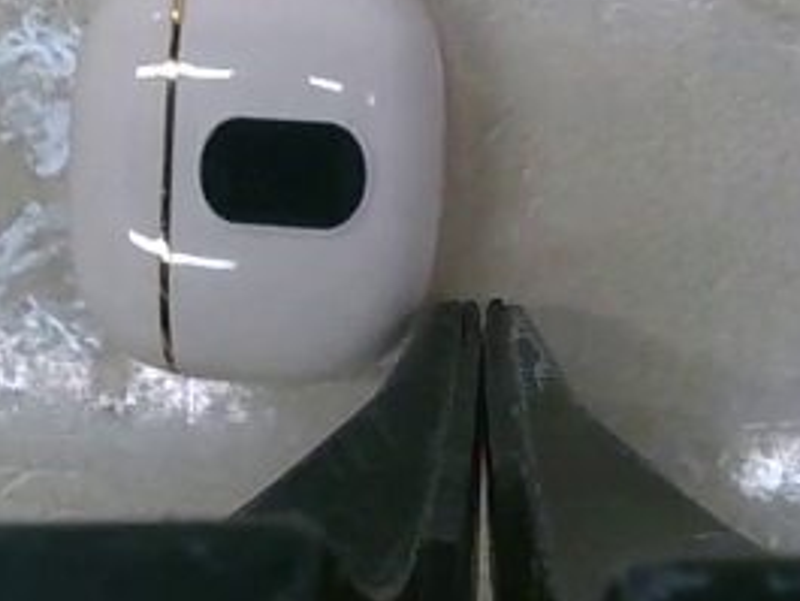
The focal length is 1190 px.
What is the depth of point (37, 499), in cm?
16.5
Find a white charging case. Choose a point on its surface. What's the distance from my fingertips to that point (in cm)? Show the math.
Where the fingertips would meet: at (483, 330), depth ≈ 14.9 cm
White charging case: at (261, 86), depth ≈ 13.4 cm
Ahead = object depth - fingertip depth = 13.4 - 14.9 = -1.5 cm
Right of the fingertips ≈ -2.5 cm
Down from the fingertips ≈ -2.9 cm
Straight-line distance = √(ahead² + right² + down²) = √((-1.5)² + (-2.5)² + (-2.9)²) = 4.1 cm
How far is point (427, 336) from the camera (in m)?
0.13
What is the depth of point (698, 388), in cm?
15.7
